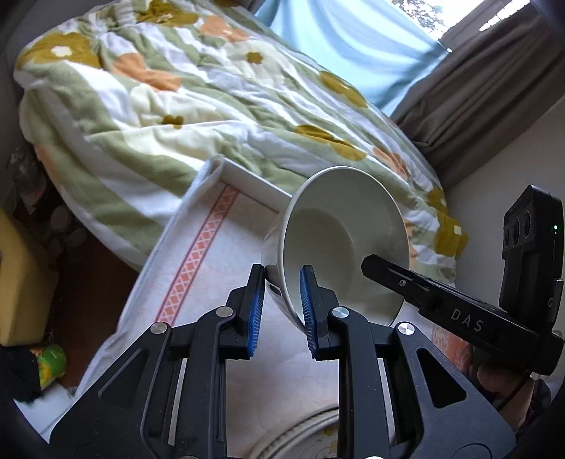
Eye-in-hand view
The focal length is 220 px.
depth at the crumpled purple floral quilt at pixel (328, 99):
crumpled purple floral quilt not visible
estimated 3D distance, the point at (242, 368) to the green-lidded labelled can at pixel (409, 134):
green-lidded labelled can not found
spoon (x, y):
no spoon visible
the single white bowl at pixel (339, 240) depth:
167 mm
